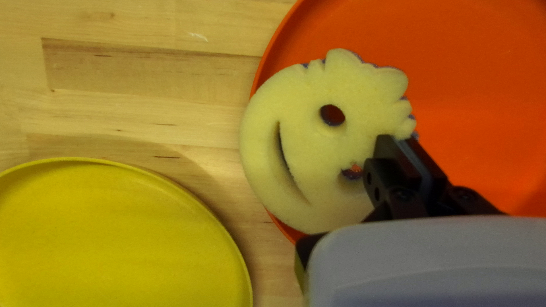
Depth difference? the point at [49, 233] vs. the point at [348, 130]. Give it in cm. approx. 10.3 centimetres
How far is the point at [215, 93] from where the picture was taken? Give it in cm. approx. 22.5 centimetres
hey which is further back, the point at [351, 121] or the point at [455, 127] the point at [455, 127]
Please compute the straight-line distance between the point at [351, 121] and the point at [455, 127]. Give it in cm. approx. 12.1 centimetres
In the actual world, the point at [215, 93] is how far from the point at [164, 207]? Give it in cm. approx. 10.2 centimetres
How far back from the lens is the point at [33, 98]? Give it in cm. approx. 22.6 centimetres
